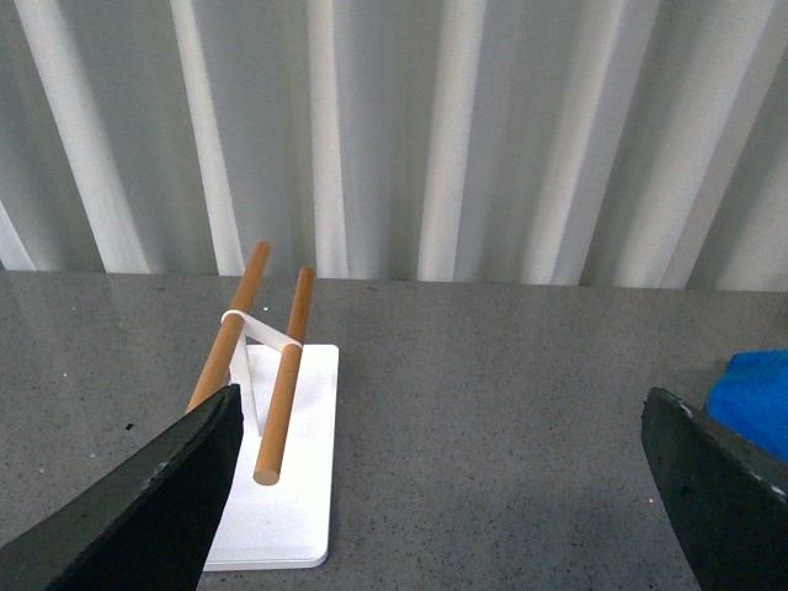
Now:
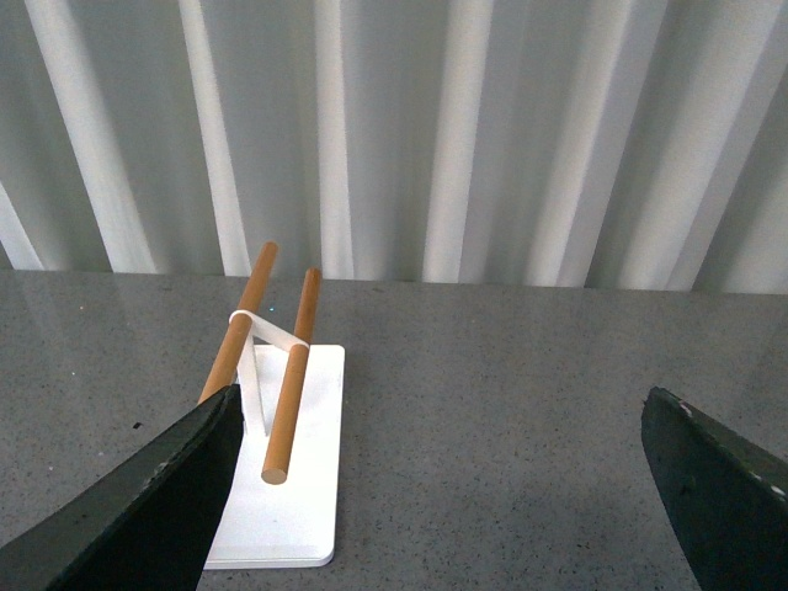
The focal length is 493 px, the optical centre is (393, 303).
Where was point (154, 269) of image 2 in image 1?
[147, 269]
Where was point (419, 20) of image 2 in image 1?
[412, 17]
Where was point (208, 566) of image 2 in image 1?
[205, 568]
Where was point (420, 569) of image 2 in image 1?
[414, 569]
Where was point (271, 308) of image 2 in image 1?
[265, 307]
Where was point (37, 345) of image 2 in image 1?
[29, 346]
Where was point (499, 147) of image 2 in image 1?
[493, 145]
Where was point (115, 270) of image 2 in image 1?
[107, 270]
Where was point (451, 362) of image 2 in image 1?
[445, 361]
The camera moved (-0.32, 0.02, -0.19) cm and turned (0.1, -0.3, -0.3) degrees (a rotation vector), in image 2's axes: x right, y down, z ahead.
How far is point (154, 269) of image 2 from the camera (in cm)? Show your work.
In image 1: (147, 269)
Lens distortion: small
Without the rotation = (147, 269) rotated by (-0.1, 0.3, 0.3) degrees = (150, 269)
Parallax in x = 150 - 154 = -4 px, too small to triangulate
Depth by eye ≈ 68.1 cm
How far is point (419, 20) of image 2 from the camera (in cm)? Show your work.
In image 1: (412, 17)
Lens distortion: small
Without the rotation = (412, 17) rotated by (-0.1, 0.3, 0.3) degrees = (416, 18)
Parallax in x = 416 - 419 = -3 px, too small to triangulate
Depth by eye ≈ 53.2 cm
